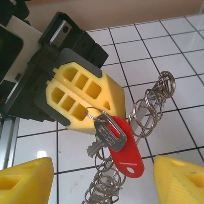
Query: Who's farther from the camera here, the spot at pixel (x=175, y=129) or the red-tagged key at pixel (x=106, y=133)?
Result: The spot at pixel (x=175, y=129).
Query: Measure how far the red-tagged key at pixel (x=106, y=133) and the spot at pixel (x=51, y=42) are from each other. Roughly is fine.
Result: About 10 centimeters.
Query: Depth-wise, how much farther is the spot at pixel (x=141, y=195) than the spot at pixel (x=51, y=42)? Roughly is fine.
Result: About 16 centimeters.
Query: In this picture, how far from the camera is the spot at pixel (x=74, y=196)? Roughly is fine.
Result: About 32 centimeters.
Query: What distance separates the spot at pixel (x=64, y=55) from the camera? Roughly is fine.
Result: About 13 centimeters.
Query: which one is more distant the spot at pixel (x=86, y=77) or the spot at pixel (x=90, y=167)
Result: The spot at pixel (x=90, y=167).
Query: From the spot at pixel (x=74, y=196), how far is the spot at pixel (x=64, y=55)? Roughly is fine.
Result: About 29 centimeters.
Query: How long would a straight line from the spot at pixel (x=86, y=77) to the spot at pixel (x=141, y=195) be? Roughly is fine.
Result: About 28 centimeters.
